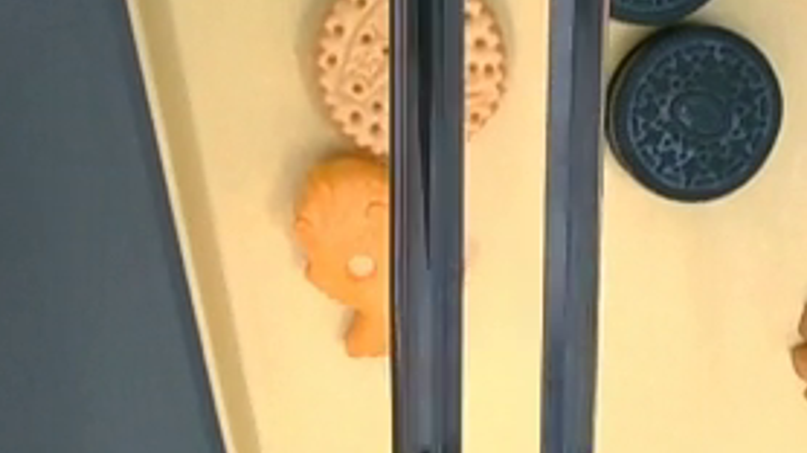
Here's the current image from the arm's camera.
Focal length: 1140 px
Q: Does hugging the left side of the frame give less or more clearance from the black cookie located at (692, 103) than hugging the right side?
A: More.
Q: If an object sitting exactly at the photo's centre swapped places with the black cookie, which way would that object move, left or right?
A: Right.
